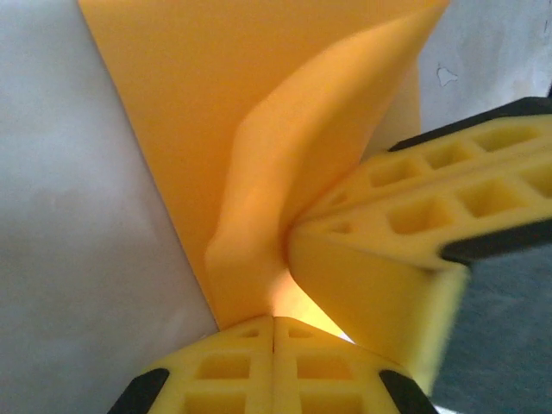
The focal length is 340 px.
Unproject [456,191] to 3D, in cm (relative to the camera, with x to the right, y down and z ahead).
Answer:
(3.6, -0.3, 6.4)

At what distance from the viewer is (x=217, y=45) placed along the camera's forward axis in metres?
0.069

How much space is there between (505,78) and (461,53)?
2.04 inches

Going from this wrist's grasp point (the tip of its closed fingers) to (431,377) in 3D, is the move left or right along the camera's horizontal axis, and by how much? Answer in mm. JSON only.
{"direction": "right", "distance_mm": 30}

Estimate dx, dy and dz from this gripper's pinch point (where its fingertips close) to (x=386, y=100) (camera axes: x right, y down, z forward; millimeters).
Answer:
(35, -68, 10)

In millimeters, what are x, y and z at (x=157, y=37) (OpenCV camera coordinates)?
(-21, -32, 62)

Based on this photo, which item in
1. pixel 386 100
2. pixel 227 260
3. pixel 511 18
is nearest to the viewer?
pixel 227 260

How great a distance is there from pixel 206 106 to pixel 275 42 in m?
0.023

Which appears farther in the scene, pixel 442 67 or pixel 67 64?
pixel 442 67

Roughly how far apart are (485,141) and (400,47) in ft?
0.135

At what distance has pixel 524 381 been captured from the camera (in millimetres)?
60

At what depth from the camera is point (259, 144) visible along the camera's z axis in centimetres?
7.8

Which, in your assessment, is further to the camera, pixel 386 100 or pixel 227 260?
pixel 386 100

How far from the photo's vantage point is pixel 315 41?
83mm

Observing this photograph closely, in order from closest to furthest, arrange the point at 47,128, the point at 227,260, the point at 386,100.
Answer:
the point at 47,128
the point at 227,260
the point at 386,100

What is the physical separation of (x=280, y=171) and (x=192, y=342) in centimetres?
4.6

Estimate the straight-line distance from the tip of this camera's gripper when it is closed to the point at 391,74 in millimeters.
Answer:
83

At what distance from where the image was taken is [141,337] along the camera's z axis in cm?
7.2

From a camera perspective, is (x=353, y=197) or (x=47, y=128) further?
(x=353, y=197)

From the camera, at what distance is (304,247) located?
0.255 feet

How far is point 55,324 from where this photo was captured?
61 mm

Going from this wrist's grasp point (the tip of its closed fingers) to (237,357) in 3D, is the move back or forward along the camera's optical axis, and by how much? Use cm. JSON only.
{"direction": "back", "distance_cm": 2.2}

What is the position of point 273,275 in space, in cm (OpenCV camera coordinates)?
(0.1, 1.7, 8.8)

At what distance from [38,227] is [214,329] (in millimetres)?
46

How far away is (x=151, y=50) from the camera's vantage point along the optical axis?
0.202 ft

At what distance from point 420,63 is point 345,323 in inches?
3.71

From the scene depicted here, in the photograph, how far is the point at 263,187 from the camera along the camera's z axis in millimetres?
81
